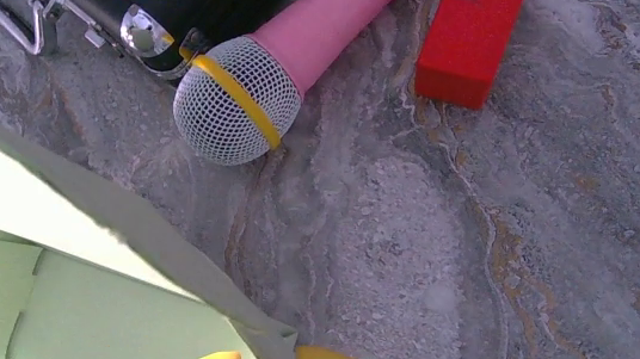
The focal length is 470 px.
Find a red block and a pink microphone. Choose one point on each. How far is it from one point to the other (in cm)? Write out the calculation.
Red block: at (475, 22), depth ≈ 18.2 cm
Pink microphone: at (287, 51), depth ≈ 19.4 cm
Difference across the image ≈ 7.4 cm
Depth difference = 19.4 − 18.2 = 1.2 cm
Straight-line distance = √(difference across the image² + depth difference²) = √(7.4² + 1.2²) = 7.5 cm
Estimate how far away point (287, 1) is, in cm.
23.9
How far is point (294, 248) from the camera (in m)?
0.21
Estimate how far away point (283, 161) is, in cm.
22.5
